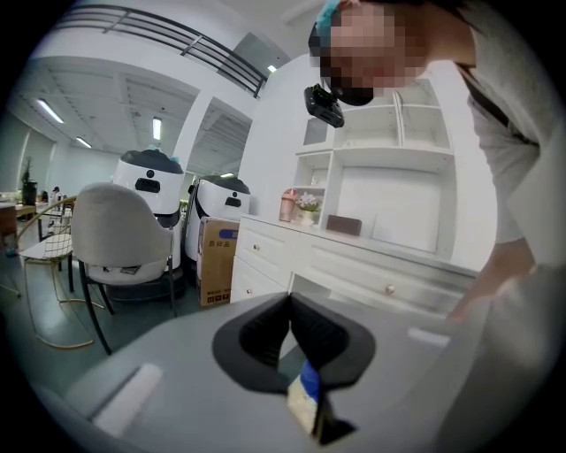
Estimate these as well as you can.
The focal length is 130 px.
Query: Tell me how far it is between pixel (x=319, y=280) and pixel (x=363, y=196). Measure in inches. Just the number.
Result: 28.9
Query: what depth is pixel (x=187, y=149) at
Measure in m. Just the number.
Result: 1.361
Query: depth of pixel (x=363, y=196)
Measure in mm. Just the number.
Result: 850
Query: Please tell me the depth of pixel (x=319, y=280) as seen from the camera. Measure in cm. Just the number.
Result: 39.0
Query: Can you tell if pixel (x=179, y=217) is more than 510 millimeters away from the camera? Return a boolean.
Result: True
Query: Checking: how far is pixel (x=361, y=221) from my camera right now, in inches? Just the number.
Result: 31.5
